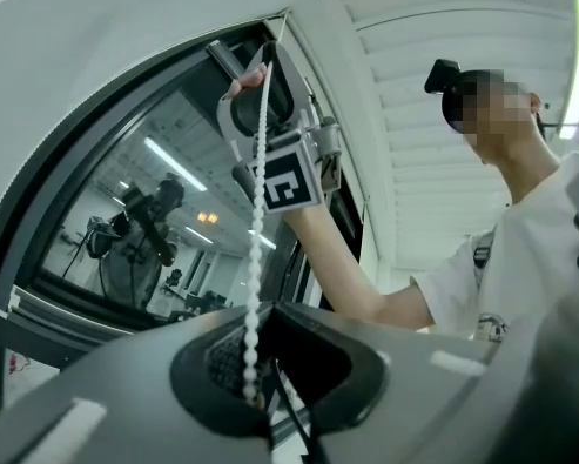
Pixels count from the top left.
**Say the depth of pixel <377, 100>. I need it in m.**
1.06

**Please report the distance between the lens and pixel <415, 207>. I need it in m.**
2.04

**At what distance from the camera does pixel <354, 196> appear, in m?**
1.34

**Say the depth of pixel <375, 190>. I need it in m.**
1.64

**Tell me the distance between pixel <354, 196> and pixel <371, 139>. I need it in m.**
0.47

